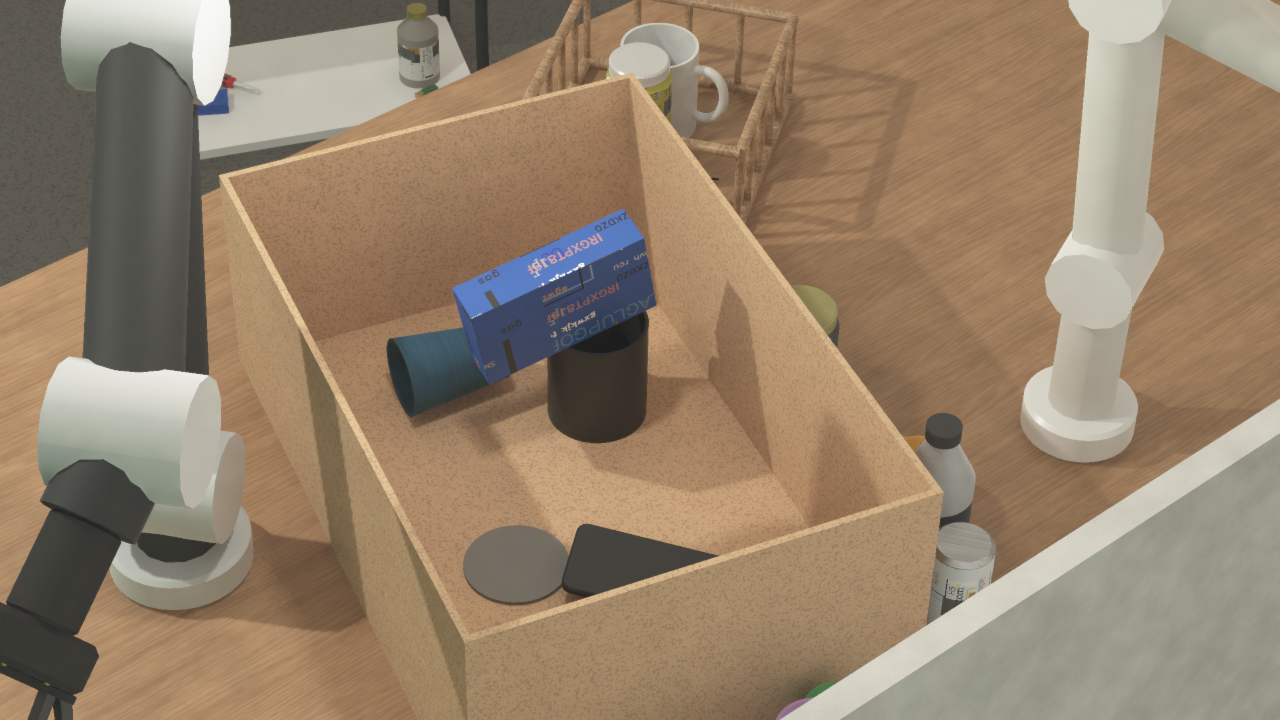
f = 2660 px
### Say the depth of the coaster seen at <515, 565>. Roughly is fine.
2.3 m.

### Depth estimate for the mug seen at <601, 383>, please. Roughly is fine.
2.4 m.

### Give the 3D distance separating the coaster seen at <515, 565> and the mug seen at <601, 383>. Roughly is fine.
0.2 m.

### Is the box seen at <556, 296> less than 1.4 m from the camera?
No.

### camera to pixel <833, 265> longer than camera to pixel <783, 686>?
Yes.

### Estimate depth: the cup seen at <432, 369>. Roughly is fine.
2.4 m.

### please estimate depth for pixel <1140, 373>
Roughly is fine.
2.5 m.

